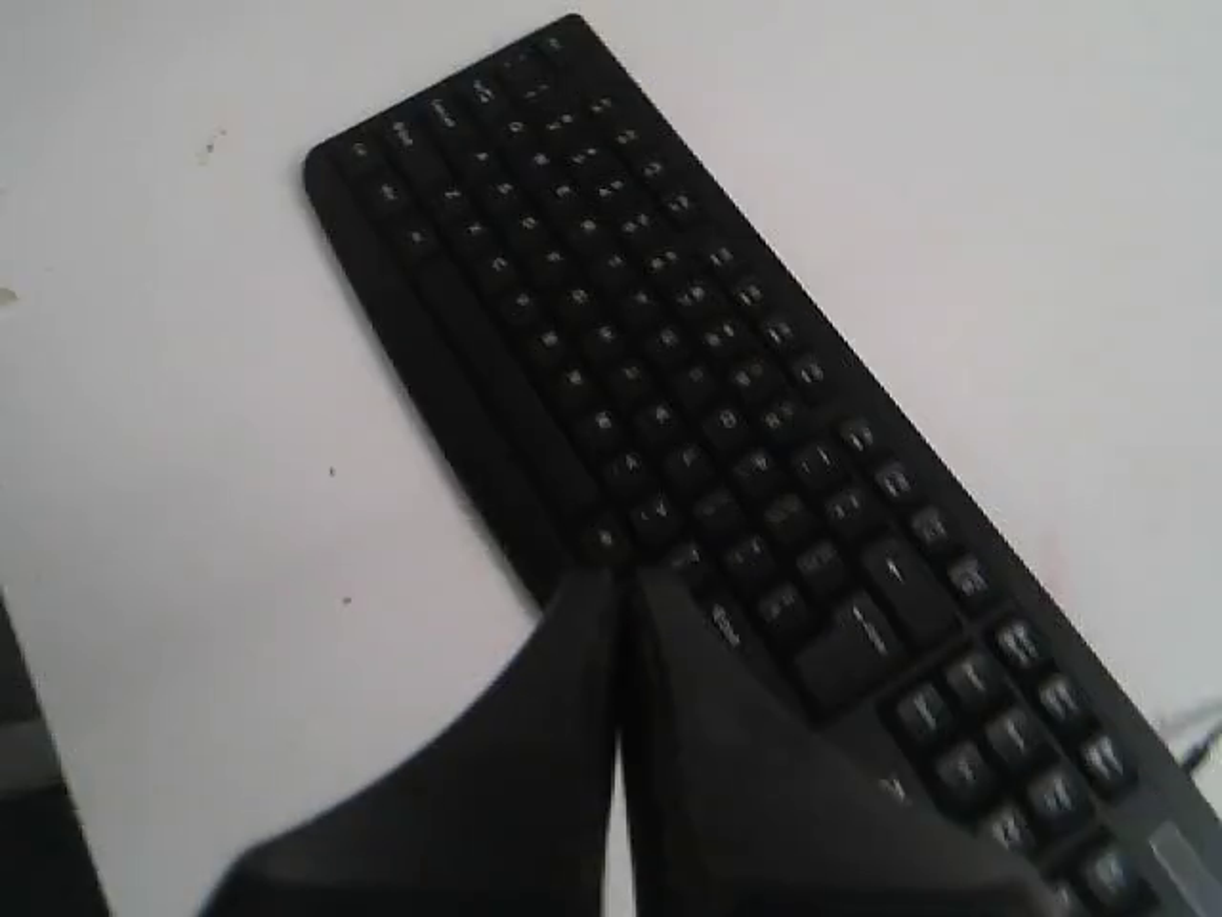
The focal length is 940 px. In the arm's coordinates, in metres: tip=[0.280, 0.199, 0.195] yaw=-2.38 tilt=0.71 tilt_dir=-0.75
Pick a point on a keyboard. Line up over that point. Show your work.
Keyboard: at (629, 323)
Where the gripper would land: (629, 733)
Error right in the image: about -0.001 m
Error up in the image: about 0.144 m
Image right, in the arm's axes = (cos(yaw), sin(yaw)) = (cos(-2.38), sin(-2.38)) = (-0.724, -0.690)
Image up, in the arm's axes = (-sin(yaw), cos(yaw)) = (0.690, -0.724)
Move = error right * image right + error up * image up = -0.001 * (-0.724, -0.690) + 0.144 * (0.690, -0.724) = (0.100, -0.104) m
Goal = tip + move = (0.280, 0.199) + (0.100, -0.104) = (0.380, 0.095) m
Length of the move = sqrt(0.100^2 + (-0.104)^2) = 0.144 m
Lined up before the move (within 0.02 m)? 0.144 >= 0.02, so no
